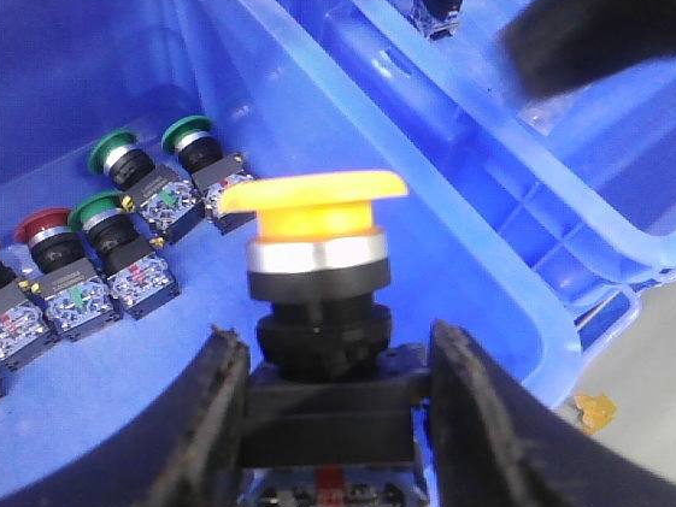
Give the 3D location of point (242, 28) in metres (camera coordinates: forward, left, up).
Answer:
(0.300, 0.049, 0.116)

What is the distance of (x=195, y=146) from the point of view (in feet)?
1.301

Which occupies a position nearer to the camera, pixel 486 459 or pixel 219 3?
pixel 486 459

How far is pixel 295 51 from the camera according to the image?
0.913 ft

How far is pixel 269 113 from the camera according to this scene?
1.087 ft

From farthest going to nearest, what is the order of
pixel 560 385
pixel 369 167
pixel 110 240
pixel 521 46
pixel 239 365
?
pixel 110 240 > pixel 369 167 > pixel 560 385 > pixel 521 46 > pixel 239 365

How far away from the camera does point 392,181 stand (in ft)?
0.341

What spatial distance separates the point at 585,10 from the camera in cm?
15.5

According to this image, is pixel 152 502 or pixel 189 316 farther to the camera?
pixel 189 316

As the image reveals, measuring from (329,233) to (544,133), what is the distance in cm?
43.6

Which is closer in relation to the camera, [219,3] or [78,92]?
[219,3]

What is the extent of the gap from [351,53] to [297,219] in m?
0.235

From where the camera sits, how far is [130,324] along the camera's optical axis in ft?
1.235

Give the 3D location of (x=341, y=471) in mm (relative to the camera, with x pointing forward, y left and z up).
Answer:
(101, -1, -37)

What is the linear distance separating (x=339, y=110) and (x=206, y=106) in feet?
0.547

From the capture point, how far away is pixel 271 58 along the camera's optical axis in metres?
0.294

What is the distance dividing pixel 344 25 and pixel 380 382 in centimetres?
25.9

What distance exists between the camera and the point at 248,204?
9.9cm

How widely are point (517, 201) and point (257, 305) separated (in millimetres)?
182

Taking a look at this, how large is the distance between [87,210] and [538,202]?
266 millimetres

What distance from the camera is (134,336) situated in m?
0.373

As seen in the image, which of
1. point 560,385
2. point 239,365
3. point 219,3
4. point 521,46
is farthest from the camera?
point 219,3

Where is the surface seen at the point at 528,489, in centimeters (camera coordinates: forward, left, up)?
(6.5, -2.0, -2.5)
